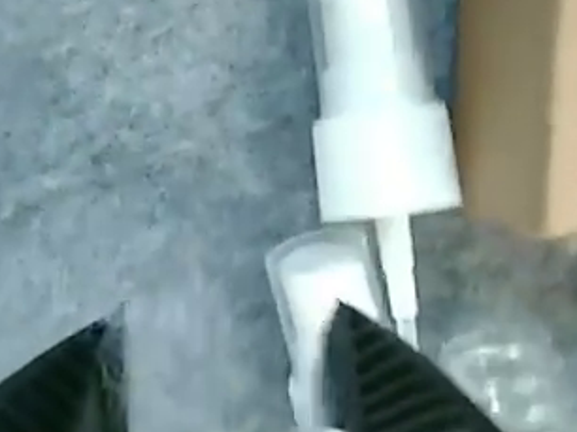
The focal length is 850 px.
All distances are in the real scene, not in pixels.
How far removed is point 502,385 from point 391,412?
0.066 meters

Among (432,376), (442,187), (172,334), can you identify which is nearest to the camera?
(432,376)

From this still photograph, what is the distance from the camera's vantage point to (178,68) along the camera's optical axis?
148mm

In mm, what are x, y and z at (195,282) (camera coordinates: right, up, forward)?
(-17, -12, 155)

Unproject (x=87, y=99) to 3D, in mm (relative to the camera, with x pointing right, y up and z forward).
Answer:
(-35, 21, 147)

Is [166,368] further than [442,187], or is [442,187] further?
[166,368]

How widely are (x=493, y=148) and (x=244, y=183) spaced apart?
4.4 centimetres

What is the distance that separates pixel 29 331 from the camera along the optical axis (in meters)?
0.153

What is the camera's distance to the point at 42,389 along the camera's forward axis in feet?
0.370

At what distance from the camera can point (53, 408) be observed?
0.109 m

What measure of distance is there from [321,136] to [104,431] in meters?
0.057

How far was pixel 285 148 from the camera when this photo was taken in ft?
0.502

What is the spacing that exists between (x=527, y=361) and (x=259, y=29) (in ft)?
0.260

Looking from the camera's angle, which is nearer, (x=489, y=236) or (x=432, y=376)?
(x=432, y=376)

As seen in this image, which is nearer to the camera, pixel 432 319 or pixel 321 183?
pixel 321 183

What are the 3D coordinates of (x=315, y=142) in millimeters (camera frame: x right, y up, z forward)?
(4, 12, 139)

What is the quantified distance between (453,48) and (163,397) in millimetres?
82

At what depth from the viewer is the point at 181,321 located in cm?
15.7

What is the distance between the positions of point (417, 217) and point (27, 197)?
71mm

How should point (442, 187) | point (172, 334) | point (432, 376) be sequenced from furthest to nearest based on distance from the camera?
point (172, 334) → point (442, 187) → point (432, 376)

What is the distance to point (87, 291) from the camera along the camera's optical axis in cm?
15.3

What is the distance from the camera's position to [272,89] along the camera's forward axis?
5.93 inches

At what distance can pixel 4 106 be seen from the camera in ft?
0.475
